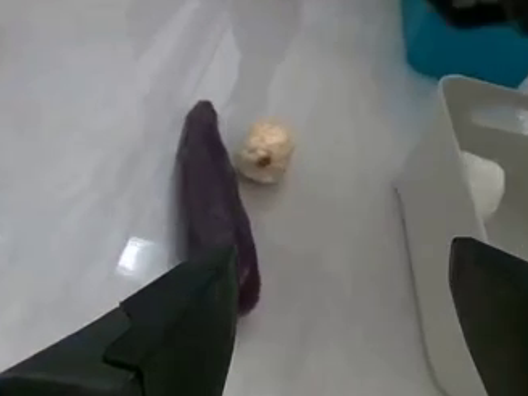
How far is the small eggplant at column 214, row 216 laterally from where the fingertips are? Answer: 2.0 inches to the left to line up with the small eggplant at column 214, row 216.
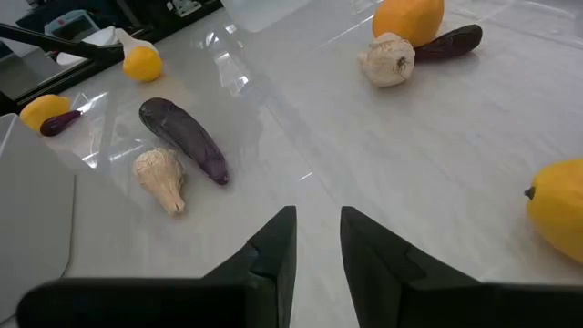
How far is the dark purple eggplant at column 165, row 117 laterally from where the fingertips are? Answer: 5.4 inches to the left to line up with the dark purple eggplant at column 165, row 117.
